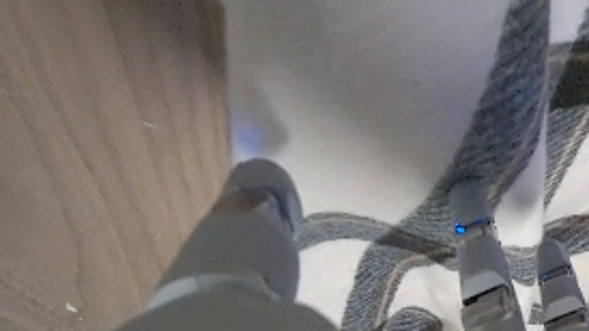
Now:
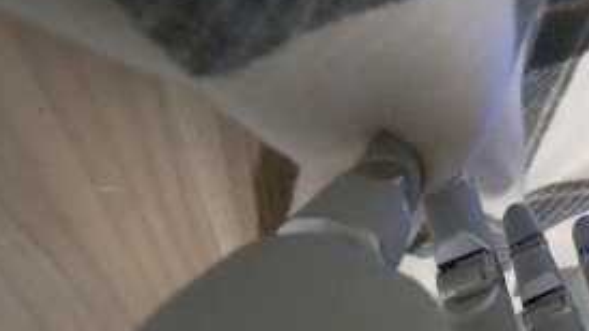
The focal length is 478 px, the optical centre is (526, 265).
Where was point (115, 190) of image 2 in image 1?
[158, 127]
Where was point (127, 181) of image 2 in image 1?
[170, 122]
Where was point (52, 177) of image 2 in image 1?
[108, 104]
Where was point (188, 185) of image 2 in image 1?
[222, 137]
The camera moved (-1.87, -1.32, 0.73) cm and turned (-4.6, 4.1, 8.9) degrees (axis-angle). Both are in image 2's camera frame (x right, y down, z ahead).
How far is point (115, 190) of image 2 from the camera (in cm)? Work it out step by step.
Same point in image 1: (158, 127)
Lens distortion: small, but non-square pixels can throw off triangulation
Depth ~ 13.2 cm
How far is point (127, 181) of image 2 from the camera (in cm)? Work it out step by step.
Same point in image 1: (170, 122)
Lens distortion: small, but non-square pixels can throw off triangulation
Depth ~ 13.2 cm
